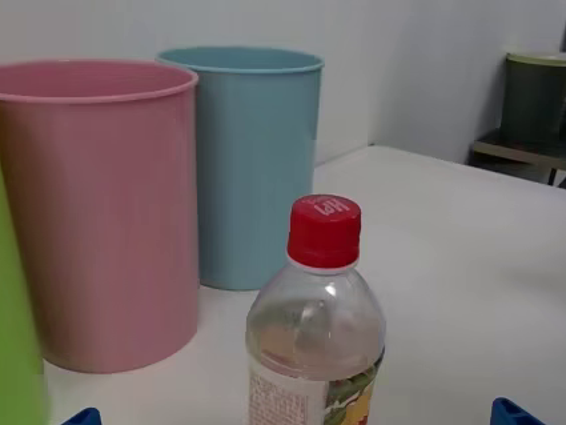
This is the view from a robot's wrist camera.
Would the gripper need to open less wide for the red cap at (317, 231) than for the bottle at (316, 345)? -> yes
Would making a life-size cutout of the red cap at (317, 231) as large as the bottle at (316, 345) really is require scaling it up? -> yes
